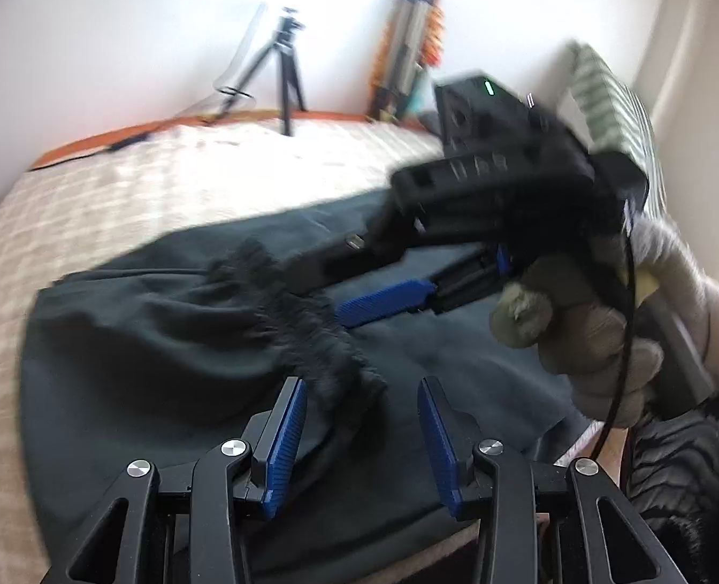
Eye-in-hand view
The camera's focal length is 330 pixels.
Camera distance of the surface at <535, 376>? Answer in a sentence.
From where the picture was taken, the surface at <535, 376> is about 21.0 centimetres away.
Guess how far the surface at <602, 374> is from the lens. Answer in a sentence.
Seen from the camera, the surface at <602, 374> lies at a depth of 11.6 centimetres.
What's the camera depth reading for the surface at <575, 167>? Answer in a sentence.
In this image, the depth of the surface at <575, 167> is roughly 8.2 centimetres.
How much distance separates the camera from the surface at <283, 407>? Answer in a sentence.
Seen from the camera, the surface at <283, 407> lies at a depth of 9.5 centimetres.
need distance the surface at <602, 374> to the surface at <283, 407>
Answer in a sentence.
Between the surface at <602, 374> and the surface at <283, 407>, the distance is 13.5 centimetres.
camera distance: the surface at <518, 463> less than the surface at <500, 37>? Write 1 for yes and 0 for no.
1
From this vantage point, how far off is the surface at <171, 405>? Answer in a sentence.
The depth of the surface at <171, 405> is 14.7 centimetres.
